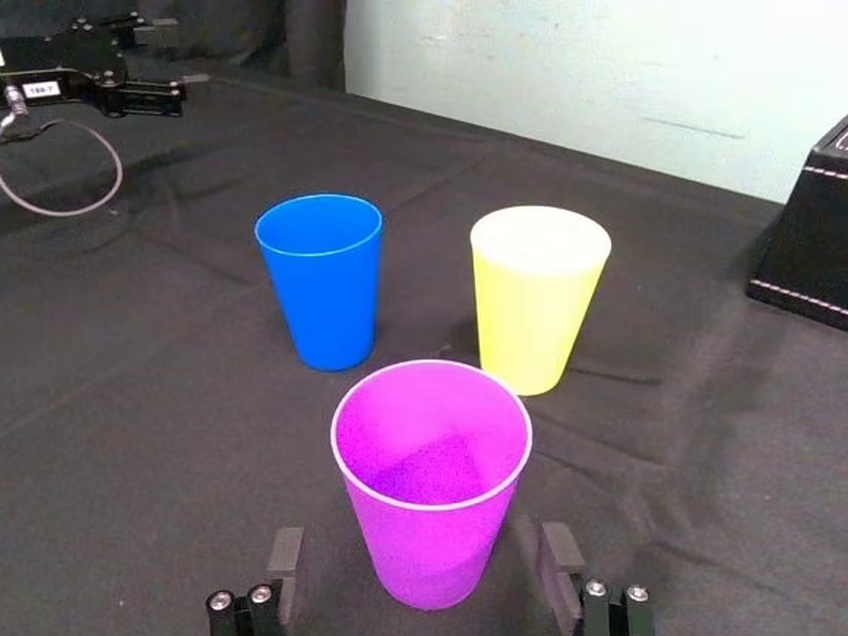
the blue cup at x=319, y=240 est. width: 0.052 m
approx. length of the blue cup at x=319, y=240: 0.095 m
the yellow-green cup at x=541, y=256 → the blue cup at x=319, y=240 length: 0.120 m
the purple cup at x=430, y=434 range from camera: 0.224 m
